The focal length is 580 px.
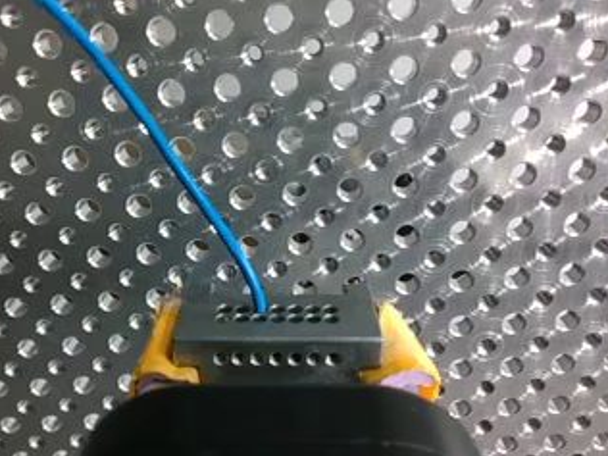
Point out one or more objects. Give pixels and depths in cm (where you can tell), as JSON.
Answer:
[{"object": "black connector", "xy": [278, 335], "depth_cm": 11.2}, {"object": "blue cable", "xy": [166, 151]}]

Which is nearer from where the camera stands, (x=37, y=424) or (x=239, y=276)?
(x=239, y=276)

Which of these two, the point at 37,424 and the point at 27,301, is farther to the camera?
the point at 37,424

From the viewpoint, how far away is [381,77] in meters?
0.200

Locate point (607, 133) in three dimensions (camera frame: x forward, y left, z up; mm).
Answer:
(207, -103, 32)

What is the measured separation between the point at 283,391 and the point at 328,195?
0.144 metres

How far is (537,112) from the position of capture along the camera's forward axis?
205mm

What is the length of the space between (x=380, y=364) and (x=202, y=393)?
4.7cm

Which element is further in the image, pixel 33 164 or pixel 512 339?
pixel 512 339

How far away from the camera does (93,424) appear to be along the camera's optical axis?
0.842 ft

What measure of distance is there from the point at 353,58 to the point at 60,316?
0.155 m

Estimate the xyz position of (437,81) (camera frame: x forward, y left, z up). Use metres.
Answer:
(0.201, -0.045, 0.049)

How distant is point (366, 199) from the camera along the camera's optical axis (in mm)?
216

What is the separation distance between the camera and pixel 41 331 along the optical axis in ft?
0.785

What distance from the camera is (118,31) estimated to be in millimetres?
196

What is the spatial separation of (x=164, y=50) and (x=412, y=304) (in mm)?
133

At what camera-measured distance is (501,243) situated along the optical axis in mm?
222

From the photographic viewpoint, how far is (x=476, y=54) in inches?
7.80
